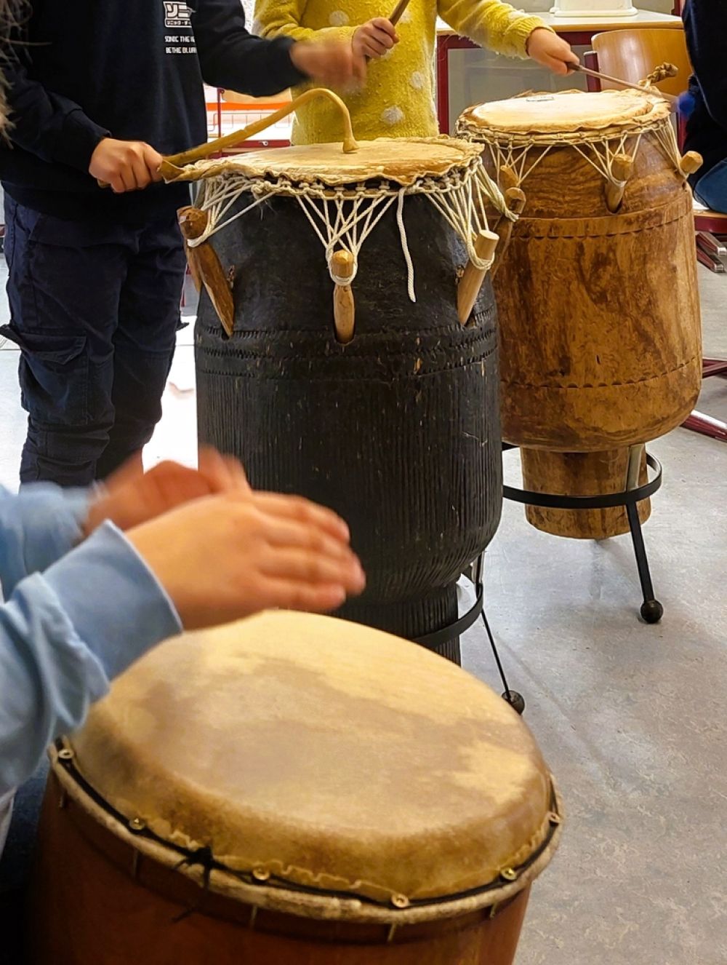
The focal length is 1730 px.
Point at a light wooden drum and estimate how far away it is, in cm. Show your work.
Pixel: (593, 287)
Edge pixels: (589, 94), (597, 535)
Size in the image = √((597 − 589)² + (535 − 94)²) = 441 px
Physical size ≈ 62.9 cm
Distance = focal length × physical size / size in the image = 1730 × 62.9 / 441 = 246.8 cm
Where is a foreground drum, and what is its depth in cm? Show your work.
Pixel: (358, 354)
Edge pixels: (307, 150), (443, 651)
Size in the image = √((443 − 307)² + (651 − 150)²) = 519 px
Physical size ≈ 62.3 cm
Distance = focal length × physical size / size in the image = 1730 × 62.3 / 519 = 207.7 cm
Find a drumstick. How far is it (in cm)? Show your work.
Pixel: (622, 83)
Edge pixels: (568, 65), (678, 101)
Size in the image = √((678 − 568)² + (101 − 65)²) = 116 px
Physical size ≈ 18.2 cm
Distance = focal length × physical size / size in the image = 1730 × 18.2 / 116 = 271.4 cm
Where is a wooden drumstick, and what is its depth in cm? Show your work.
Pixel: (253, 129)
Edge pixels: (98, 183), (345, 106)
Size in the image = √((345 − 98)² + (183 − 106)²) = 259 px
Physical size ≈ 31.9 cm
Distance = focal length × physical size / size in the image = 1730 × 31.9 / 259 = 213.1 cm
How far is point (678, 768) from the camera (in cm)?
234.3
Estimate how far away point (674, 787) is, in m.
2.307
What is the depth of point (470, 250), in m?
2.080
